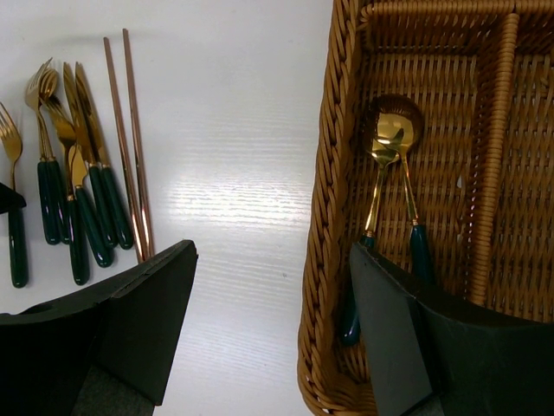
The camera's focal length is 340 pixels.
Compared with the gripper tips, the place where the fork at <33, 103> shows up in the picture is higher.
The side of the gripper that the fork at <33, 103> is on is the left.
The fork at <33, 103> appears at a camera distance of 33.9 centimeters.
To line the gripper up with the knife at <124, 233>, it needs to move 14.4 centimeters left.
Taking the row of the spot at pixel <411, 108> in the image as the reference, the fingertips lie below it.
